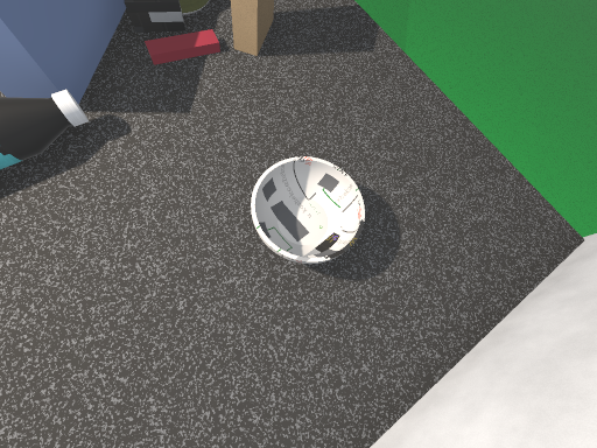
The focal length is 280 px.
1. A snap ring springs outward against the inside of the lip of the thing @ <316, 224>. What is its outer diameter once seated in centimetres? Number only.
9.4
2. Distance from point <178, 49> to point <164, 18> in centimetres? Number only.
4.8
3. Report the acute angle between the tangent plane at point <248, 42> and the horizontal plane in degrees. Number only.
90
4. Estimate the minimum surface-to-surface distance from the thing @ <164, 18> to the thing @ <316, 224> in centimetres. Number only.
24.2
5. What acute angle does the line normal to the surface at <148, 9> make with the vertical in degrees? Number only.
90
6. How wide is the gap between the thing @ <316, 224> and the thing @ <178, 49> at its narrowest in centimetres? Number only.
19.7
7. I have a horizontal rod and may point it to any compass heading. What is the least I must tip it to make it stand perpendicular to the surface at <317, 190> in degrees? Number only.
49
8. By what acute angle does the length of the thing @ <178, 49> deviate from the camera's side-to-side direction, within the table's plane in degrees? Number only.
26
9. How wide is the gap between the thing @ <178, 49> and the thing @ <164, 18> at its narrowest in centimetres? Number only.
2.1
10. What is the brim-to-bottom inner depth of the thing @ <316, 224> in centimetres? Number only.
3.5
